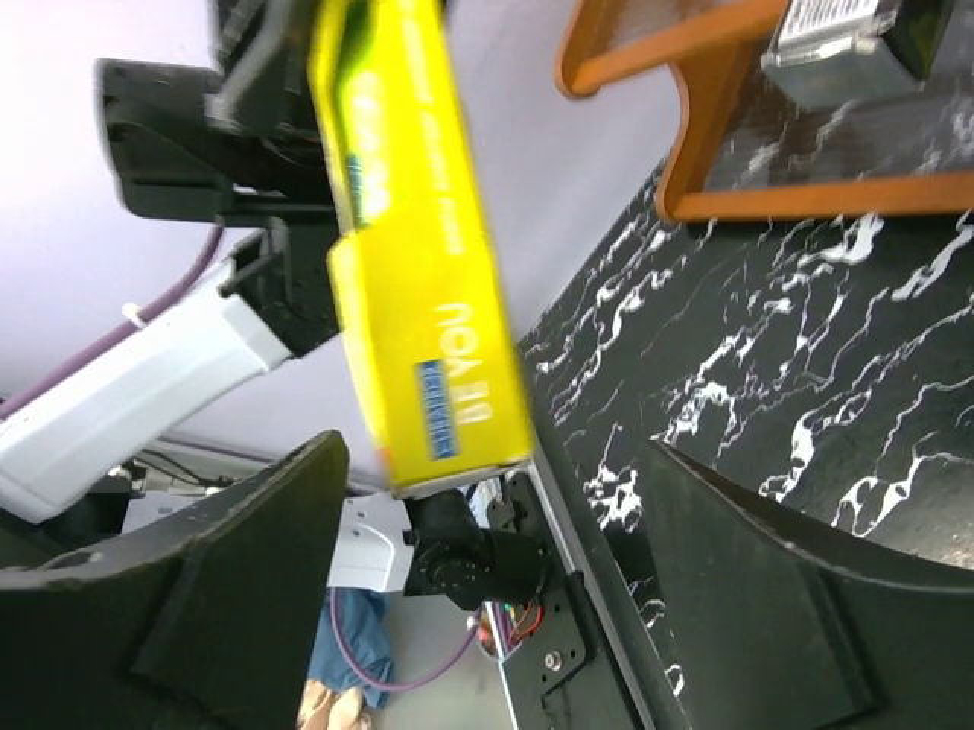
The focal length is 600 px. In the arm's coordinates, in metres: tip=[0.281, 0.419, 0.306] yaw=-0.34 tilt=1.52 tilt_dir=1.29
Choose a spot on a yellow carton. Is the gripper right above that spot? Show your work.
Yellow carton: at (414, 272)
Where the gripper would land: (486, 449)
Error right in the picture ≈ 0.008 m, after correcting for the viewing angle (in raw pixels, the point is left of the landing spot)
Error up in the picture ≈ 0.038 m
Picture right, in the arm's axes = (cos(yaw), sin(yaw)) = (cos(-0.34), sin(-0.34)) = (0.943, -0.333)
Picture up, in the arm's axes = (-sin(yaw), cos(yaw)) = (0.333, 0.943)
Move = error right * picture right + error up * picture up = 0.008 * (0.943, -0.333) + 0.038 * (0.333, 0.943) = (0.020, 0.033) m
Target = tip + move = (0.281, 0.419) + (0.020, 0.033) = (0.301, 0.452) m
Distance to move = sqrt(0.020^2 + 0.033^2) = 0.039 m
Lined up (within 0.02 m)? 0.039 >= 0.02, so no
